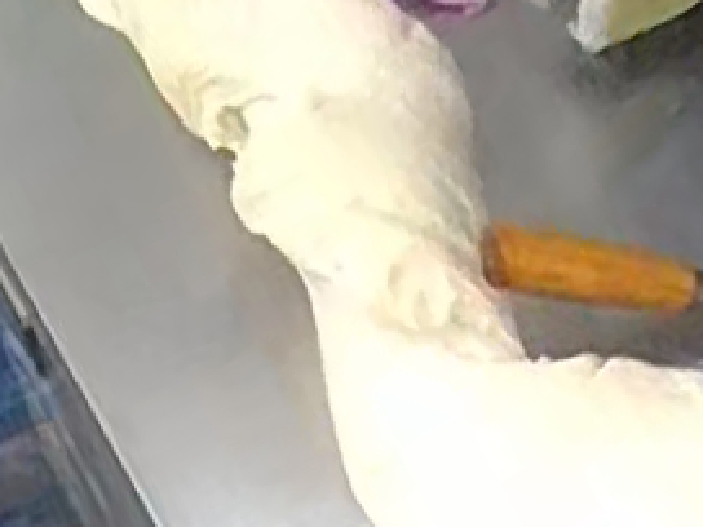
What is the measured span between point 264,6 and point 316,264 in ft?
0.600

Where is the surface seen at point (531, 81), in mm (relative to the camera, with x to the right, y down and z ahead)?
(88, -89, 748)

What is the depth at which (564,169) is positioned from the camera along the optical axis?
705 mm

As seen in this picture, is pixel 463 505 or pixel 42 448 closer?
pixel 463 505

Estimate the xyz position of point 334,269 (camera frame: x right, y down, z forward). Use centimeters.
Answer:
(-0.6, 0.2, 56.3)

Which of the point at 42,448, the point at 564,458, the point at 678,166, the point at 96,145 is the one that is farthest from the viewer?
the point at 42,448

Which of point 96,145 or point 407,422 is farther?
point 96,145

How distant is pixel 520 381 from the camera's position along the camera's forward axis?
0.549m

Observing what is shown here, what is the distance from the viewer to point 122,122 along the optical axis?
959mm

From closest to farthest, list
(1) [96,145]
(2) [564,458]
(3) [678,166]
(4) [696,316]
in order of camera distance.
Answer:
1. (2) [564,458]
2. (4) [696,316]
3. (3) [678,166]
4. (1) [96,145]

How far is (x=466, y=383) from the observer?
21.50 inches

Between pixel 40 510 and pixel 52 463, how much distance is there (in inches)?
2.73

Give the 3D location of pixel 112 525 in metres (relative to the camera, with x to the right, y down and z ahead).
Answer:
(-0.221, 0.243, 1.413)

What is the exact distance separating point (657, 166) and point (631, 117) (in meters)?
0.037

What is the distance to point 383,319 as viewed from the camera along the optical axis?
0.551 meters

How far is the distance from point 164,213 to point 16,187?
3.94 inches

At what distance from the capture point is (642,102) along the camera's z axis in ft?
2.402

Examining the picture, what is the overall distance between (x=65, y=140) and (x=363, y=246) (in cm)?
45.6

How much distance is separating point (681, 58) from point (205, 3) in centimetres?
23.0

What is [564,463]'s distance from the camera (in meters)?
0.539

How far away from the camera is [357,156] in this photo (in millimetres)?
597

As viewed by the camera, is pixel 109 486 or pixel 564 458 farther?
pixel 109 486

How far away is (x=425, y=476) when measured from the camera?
54.9 centimetres
